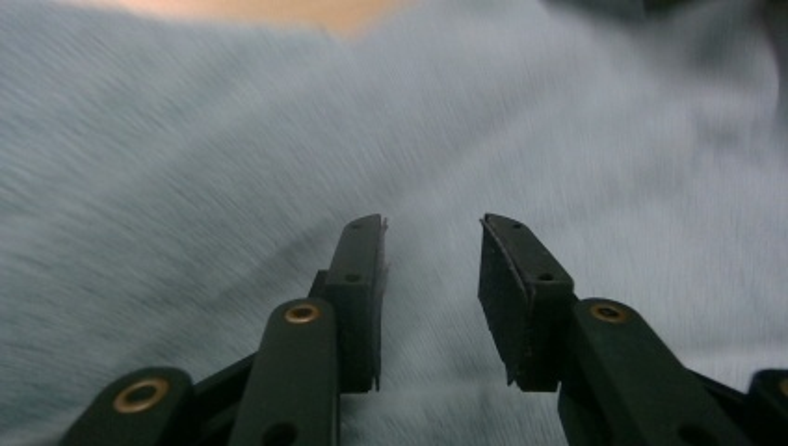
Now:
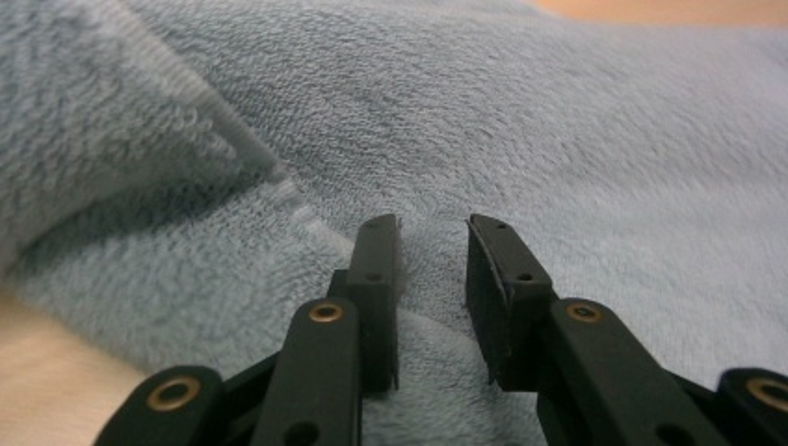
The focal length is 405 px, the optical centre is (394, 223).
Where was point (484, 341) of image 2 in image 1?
on the gripper
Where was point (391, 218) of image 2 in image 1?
moved
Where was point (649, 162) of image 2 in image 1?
hidden
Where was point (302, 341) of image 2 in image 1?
on the gripper
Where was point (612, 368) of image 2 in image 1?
on the gripper
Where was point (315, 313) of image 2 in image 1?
on the gripper
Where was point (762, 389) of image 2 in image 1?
on the gripper
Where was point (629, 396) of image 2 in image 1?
on the gripper
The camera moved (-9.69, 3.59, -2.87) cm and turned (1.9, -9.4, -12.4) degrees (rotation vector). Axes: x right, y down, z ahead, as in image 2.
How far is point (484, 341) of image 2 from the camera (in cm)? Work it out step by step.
Match in image 1: it moves with the camera, so can't triangulate
Estimated depth ≈ 8.9 cm
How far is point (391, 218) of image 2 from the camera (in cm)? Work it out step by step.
Match in image 1: it moved, so can't triangulate
Estimated depth ≈ 10.3 cm
